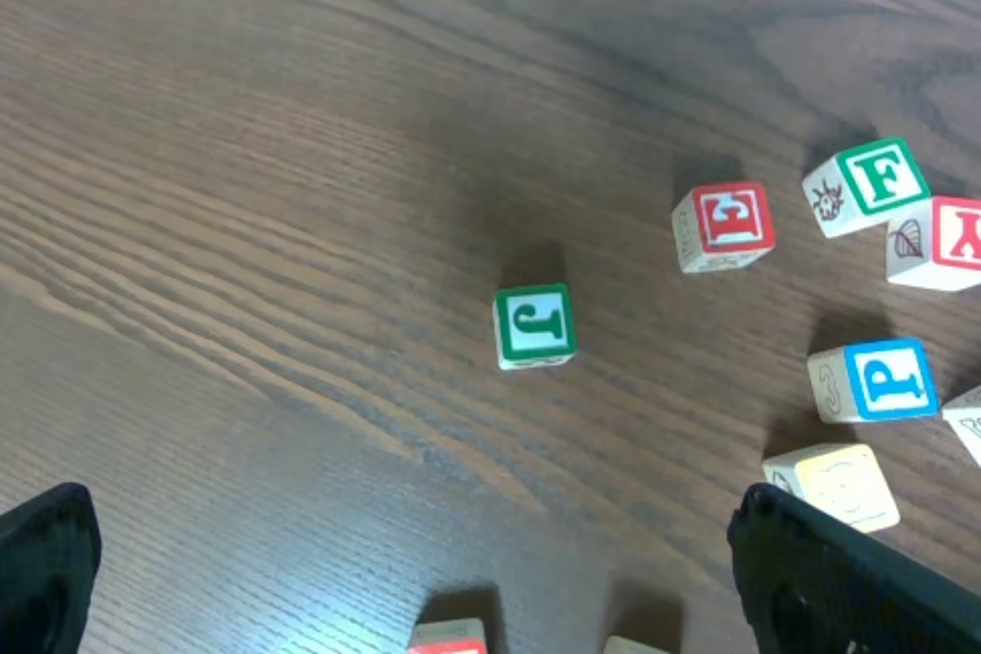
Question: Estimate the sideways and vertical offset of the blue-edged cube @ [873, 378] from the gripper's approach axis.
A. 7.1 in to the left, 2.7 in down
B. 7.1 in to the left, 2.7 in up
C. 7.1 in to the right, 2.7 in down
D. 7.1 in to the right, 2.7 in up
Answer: C.

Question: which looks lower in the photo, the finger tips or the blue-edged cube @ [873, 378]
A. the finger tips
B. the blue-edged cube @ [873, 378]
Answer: A.

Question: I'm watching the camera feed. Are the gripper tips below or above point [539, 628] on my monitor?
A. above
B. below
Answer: A.

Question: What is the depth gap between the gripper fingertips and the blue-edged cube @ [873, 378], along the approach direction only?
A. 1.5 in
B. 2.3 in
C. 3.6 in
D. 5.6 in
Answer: D.

